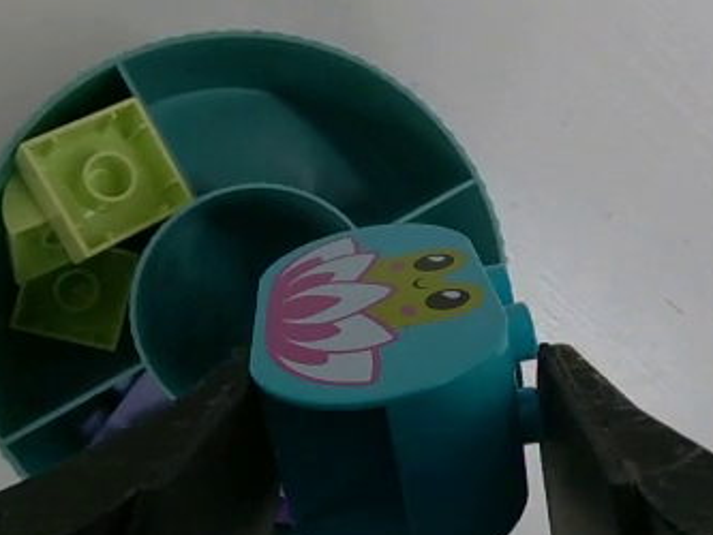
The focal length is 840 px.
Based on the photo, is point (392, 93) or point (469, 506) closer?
point (469, 506)

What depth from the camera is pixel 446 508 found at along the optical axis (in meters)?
0.122

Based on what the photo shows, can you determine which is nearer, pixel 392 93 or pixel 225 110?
pixel 392 93

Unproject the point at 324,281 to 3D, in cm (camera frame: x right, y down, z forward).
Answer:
(-0.5, 0.2, 14.6)

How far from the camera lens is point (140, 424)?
0.354 ft

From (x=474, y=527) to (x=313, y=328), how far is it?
1.53 inches

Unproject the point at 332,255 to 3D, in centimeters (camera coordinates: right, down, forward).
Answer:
(-0.4, -0.2, 15.5)

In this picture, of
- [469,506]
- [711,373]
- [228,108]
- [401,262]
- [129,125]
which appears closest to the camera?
[469,506]

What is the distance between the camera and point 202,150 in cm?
30.6

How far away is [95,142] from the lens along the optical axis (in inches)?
8.78

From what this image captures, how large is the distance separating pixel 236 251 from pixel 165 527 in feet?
0.501

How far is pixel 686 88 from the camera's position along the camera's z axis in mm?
361

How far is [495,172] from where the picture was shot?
345mm

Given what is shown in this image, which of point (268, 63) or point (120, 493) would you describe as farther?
point (268, 63)

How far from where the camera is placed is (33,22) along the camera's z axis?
311mm

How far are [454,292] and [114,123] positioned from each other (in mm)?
126

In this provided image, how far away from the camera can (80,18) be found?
1.031 feet

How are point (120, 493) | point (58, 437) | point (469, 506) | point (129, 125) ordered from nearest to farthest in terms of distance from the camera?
point (120, 493)
point (469, 506)
point (129, 125)
point (58, 437)

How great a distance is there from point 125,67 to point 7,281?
0.232 feet

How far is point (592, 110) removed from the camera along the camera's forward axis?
13.88 inches

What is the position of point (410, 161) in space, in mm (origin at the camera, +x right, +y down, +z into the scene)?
(18, -34, 272)

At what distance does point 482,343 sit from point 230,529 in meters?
0.043

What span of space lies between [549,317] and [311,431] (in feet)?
0.818
